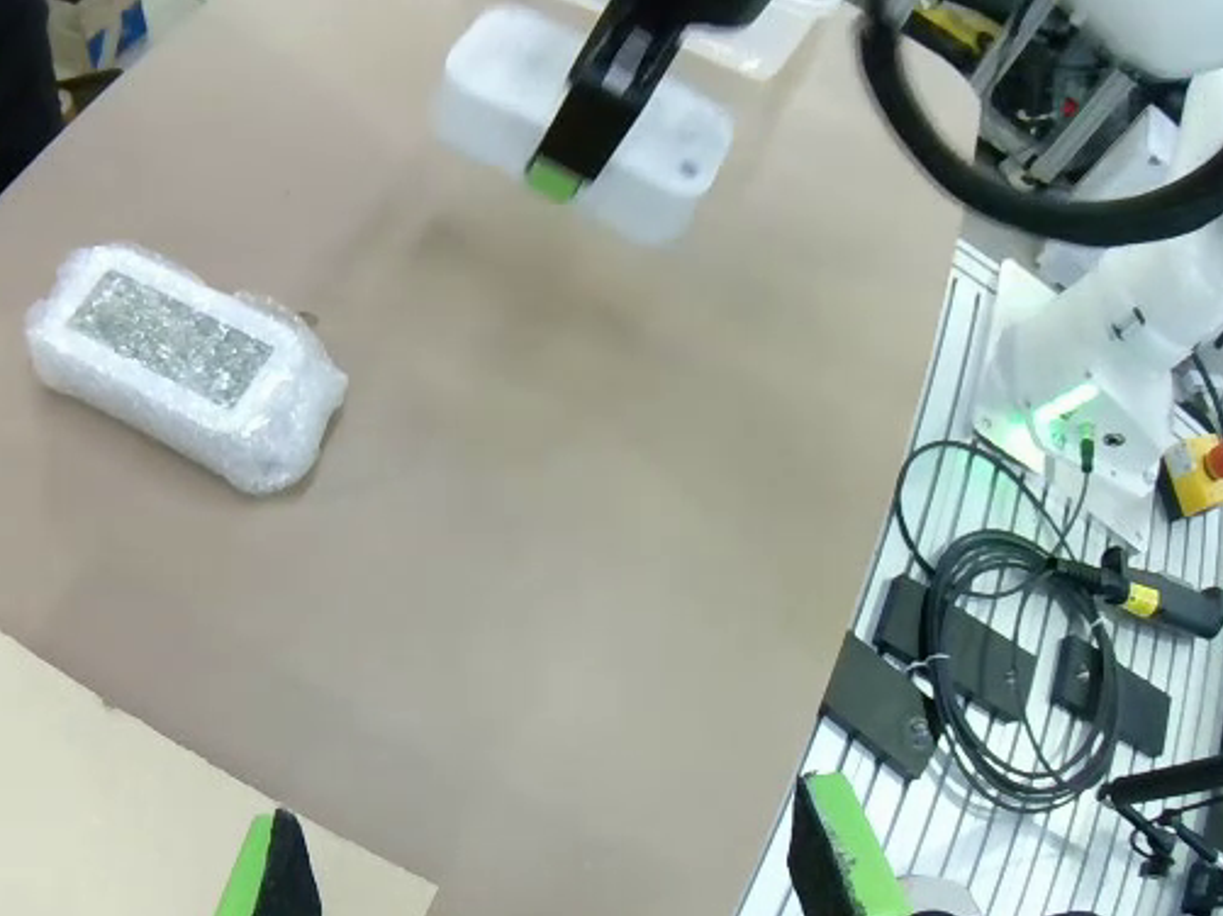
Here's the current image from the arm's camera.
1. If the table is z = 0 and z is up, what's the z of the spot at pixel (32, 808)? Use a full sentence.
Relative to the table, the height of the spot at pixel (32, 808) is 10.7cm.
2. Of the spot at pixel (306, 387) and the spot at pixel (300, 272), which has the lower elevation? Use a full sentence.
Of the spot at pixel (306, 387) and the spot at pixel (300, 272), the spot at pixel (300, 272) is lower.
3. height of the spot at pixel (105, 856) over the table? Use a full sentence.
Measured up from the table, the spot at pixel (105, 856) is at 10.7cm.
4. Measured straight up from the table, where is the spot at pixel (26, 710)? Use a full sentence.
Measured up from the table, the spot at pixel (26, 710) is at 10.7cm.
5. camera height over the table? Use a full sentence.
The camera is 43.4cm above the table.
